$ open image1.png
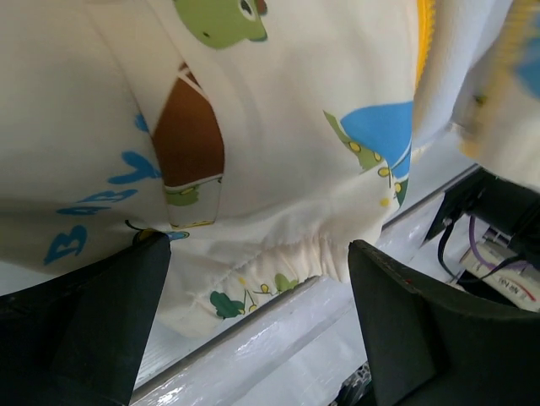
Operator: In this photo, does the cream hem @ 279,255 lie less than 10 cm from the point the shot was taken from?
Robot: Nope.
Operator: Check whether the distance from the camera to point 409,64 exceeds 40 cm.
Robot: Nope.
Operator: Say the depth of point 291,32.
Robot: 11.6 cm.
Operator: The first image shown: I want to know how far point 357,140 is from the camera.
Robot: 15.5 cm.
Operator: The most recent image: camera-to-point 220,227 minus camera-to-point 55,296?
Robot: 7.6 cm.
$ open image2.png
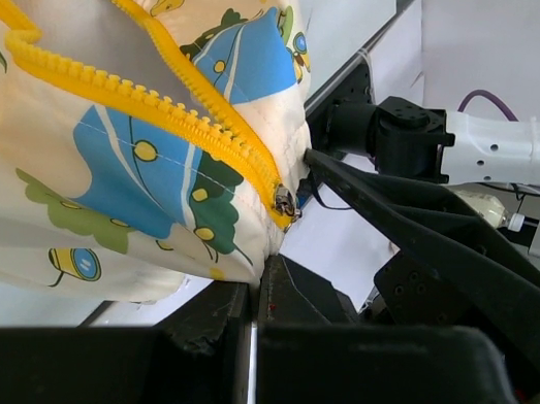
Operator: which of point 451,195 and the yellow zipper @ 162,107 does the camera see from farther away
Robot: Point 451,195.
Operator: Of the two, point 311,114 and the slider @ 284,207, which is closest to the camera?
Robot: The slider @ 284,207.
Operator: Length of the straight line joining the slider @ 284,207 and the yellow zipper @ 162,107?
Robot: 5.1 cm.
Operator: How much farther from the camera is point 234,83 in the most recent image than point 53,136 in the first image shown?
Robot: 5.2 cm.
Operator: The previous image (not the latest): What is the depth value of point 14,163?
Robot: 8.9 cm.
